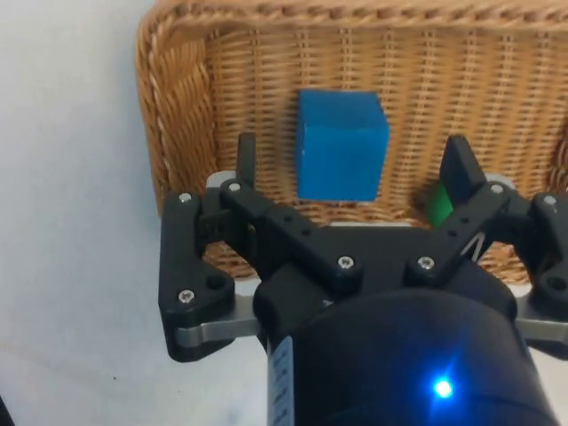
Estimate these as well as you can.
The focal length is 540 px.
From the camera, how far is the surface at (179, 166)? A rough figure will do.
Maybe 33 cm.
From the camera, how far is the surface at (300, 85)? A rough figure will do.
Maybe 34 cm.
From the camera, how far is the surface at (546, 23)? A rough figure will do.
Maybe 27 cm.
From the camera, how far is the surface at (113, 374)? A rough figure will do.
Maybe 54 cm.
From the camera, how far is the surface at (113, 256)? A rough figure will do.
Maybe 44 cm.
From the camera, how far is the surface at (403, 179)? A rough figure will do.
Maybe 39 cm.
